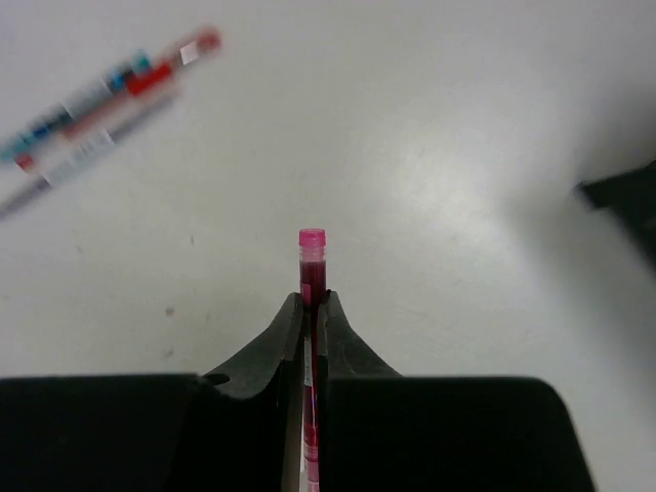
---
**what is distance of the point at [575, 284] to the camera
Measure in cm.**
25.9

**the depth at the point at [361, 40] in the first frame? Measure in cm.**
26.6

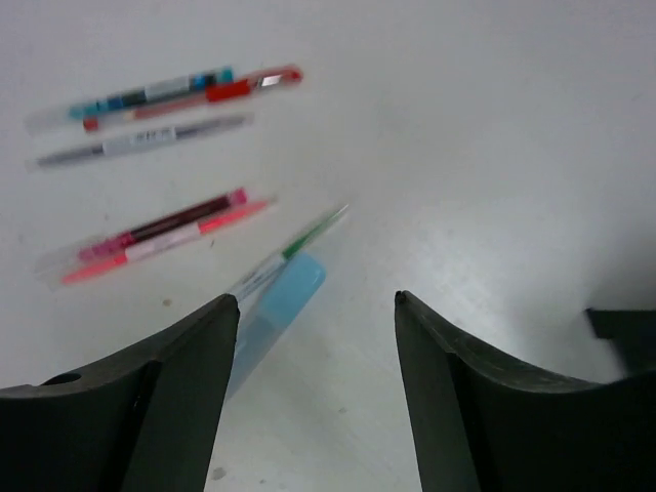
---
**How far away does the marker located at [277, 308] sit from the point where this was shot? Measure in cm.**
24.2

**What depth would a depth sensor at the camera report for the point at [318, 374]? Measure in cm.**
24.8

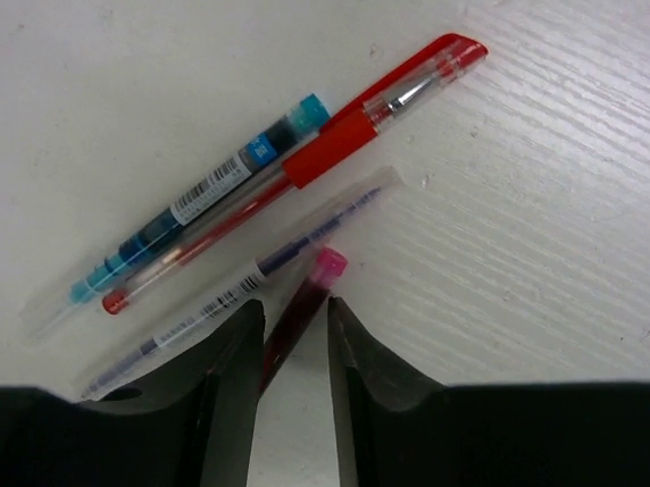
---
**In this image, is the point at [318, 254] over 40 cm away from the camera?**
nope

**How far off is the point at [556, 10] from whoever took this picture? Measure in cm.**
12.5

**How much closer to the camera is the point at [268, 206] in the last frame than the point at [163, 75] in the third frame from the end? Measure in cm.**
11.8

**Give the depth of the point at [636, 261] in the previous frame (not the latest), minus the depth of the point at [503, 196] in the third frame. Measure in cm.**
12.3

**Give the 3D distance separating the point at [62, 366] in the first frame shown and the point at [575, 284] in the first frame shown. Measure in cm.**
33.7

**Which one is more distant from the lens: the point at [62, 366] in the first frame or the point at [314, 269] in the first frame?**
point at [62, 366] in the first frame

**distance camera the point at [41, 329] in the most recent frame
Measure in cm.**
17.1

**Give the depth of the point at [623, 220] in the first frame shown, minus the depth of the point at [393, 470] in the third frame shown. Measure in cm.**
17.7

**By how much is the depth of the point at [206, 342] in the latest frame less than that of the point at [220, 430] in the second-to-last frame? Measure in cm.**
14.1

